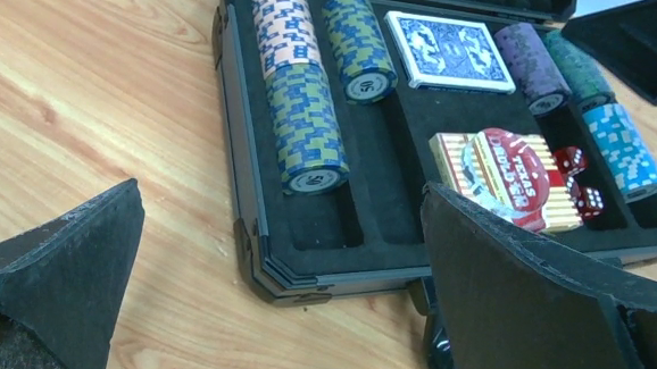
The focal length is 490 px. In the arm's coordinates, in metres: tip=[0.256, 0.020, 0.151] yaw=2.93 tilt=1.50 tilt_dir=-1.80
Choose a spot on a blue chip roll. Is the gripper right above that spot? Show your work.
Blue chip roll: pixel (640, 179)
Going straight down, the gripper lands at: (196, 313)
Offset right in the picture ≈ 0.293 m
Offset up in the picture ≈ 0.103 m
Picture right, in the arm's axes = (cos(yaw), sin(yaw)) = (cos(2.93), sin(2.93)) = (-0.978, 0.210)
Picture up, in the arm's axes = (-sin(yaw), cos(yaw)) = (-0.210, -0.978)
Move = offset right · picture right + offset up · picture up = 0.293 · (-0.978, 0.210) + 0.103 · (-0.210, -0.978) = (-0.308, -0.039) m
Goal = tip + move = (0.256, 0.020) + (-0.308, -0.039) = (-0.052, -0.019) m
Distance to move = √((-0.308)² + (-0.039)²) = 0.310 m
Lined up (within 0.02 m)? 0.310 ≥ 0.02, so no
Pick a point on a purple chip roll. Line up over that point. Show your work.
Purple chip roll: pixel (540, 80)
Going straight down, the gripper lands at: (196, 313)
Offset right in the picture ≈ 0.227 m
Offset up in the picture ≈ 0.175 m
Picture right, in the arm's axes = (cos(yaw), sin(yaw)) = (cos(2.93), sin(2.93)) = (-0.978, 0.210)
Picture up, in the arm's axes = (-sin(yaw), cos(yaw)) = (-0.210, -0.978)
Move = offset right · picture right + offset up · picture up = 0.227 · (-0.978, 0.210) + 0.175 · (-0.210, -0.978) = (-0.259, -0.123) m
Goal = tip + move = (0.256, 0.020) + (-0.259, -0.123) = (-0.003, -0.103) m
Distance to move = √((-0.259)² + (-0.123)²) = 0.287 m
Already lined up (within 0.02 m)? 0.287 ≥ 0.02, so no
